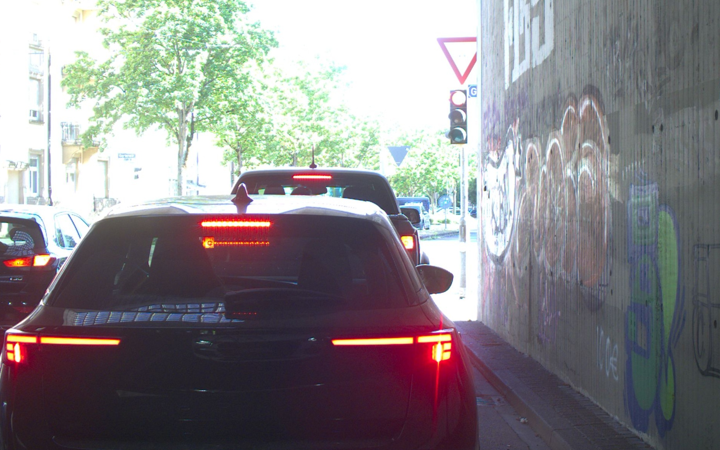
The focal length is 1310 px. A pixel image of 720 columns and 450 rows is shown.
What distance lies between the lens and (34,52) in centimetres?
5798

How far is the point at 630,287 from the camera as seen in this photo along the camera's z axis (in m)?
8.30

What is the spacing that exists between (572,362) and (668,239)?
3.21m

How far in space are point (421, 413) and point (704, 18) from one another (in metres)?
3.15

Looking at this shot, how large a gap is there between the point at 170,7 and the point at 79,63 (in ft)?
26.3

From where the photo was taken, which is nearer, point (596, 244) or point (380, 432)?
point (380, 432)

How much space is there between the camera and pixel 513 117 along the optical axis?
13.8m

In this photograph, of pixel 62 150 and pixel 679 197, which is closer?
pixel 679 197

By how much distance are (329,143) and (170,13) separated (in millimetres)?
26317

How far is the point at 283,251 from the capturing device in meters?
4.75

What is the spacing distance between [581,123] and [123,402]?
6.33 m

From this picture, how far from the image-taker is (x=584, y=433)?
8260 millimetres

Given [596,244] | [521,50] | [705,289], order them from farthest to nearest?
[521,50] > [596,244] > [705,289]

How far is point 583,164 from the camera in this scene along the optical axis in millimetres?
9883

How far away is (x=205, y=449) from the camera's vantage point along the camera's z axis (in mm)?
4316

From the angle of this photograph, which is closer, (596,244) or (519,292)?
(596,244)

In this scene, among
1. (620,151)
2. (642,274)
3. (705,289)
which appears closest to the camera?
(705,289)

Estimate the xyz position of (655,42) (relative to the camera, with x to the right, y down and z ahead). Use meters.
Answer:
(1.70, -1.05, 7.58)

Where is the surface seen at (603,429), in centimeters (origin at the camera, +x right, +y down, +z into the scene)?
(154, 128, 830)

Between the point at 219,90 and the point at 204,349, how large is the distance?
174 feet

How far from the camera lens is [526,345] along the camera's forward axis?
12569mm

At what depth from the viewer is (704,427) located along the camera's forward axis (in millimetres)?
6645

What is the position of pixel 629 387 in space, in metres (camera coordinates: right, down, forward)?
(1.72, 1.03, 8.37)
